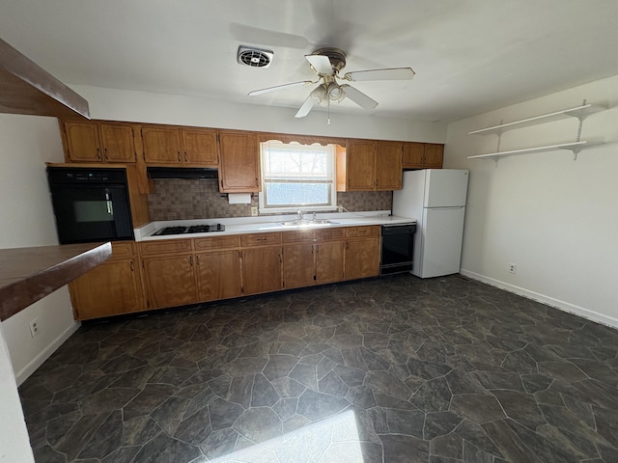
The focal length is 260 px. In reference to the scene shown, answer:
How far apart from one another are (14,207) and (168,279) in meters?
1.39

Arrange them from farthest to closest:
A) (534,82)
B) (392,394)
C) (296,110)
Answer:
(296,110) > (534,82) > (392,394)

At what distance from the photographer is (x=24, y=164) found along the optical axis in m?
2.25

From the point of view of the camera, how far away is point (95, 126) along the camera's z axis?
277cm

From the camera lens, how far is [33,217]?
230cm

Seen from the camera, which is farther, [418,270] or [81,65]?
[418,270]

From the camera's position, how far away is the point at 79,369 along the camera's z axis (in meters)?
2.17

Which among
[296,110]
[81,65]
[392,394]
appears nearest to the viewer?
[392,394]

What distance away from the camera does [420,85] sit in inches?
108

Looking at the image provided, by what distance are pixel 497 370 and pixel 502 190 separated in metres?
2.57

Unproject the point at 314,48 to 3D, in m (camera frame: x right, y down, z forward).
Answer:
(0.04, -1.42, 2.02)

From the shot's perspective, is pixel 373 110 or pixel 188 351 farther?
pixel 373 110

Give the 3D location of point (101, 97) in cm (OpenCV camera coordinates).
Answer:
(-219, -142, 275)

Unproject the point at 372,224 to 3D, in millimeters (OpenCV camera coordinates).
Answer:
(941, -108, 3861)

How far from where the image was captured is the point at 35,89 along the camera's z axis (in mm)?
407

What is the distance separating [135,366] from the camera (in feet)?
7.22

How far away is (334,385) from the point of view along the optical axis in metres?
1.99

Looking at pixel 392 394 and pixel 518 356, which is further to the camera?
pixel 518 356

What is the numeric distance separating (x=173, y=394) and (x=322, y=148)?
11.6 feet

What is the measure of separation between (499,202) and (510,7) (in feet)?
8.91

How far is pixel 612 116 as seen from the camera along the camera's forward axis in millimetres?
2598

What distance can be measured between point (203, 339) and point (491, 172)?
4329mm

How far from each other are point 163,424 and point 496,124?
4860 mm
